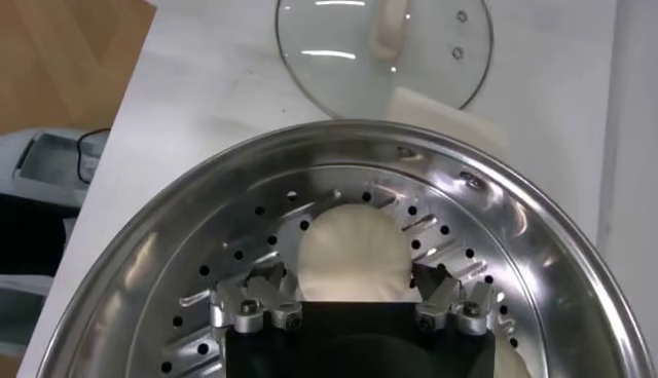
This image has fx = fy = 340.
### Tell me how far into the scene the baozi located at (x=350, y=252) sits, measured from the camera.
23.2 centimeters

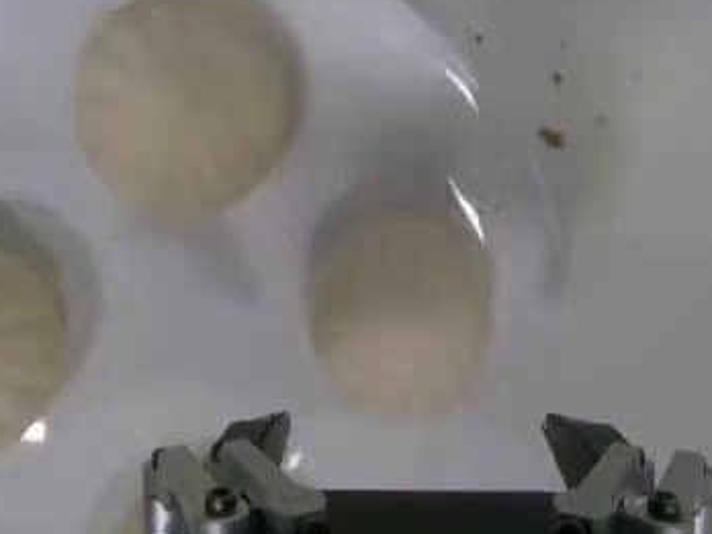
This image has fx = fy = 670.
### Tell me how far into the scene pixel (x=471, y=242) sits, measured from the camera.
28.7 centimeters

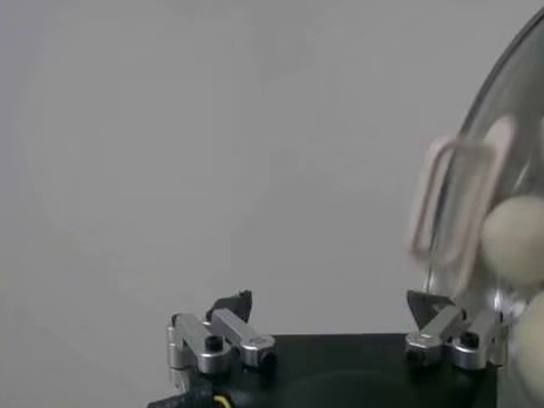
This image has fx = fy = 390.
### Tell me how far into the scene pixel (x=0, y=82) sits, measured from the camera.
61.8 centimeters

